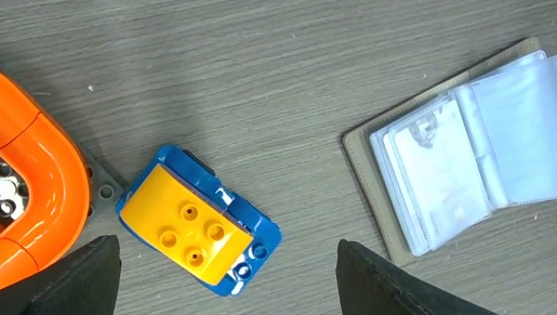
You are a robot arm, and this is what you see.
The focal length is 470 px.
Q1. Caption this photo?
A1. A toy brick piece, a rounded orange object and a holder with clear sleeves lie on a grey wood-grain surface.

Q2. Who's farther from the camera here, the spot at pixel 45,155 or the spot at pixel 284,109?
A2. The spot at pixel 284,109.

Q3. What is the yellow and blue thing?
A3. It is a toy building-brick piece with round studs.

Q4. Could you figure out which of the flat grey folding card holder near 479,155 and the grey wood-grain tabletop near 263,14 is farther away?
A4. The flat grey folding card holder.

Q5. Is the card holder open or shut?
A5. Open

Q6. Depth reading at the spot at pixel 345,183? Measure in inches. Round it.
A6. 13 inches.

